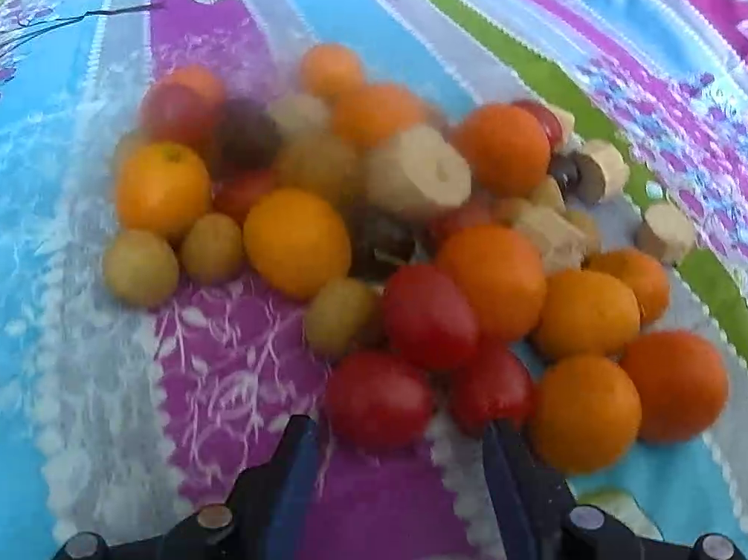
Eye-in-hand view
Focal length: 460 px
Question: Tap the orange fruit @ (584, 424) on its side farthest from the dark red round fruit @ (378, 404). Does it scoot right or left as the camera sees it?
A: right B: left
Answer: B

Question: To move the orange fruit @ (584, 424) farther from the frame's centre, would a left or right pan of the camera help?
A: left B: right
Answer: A

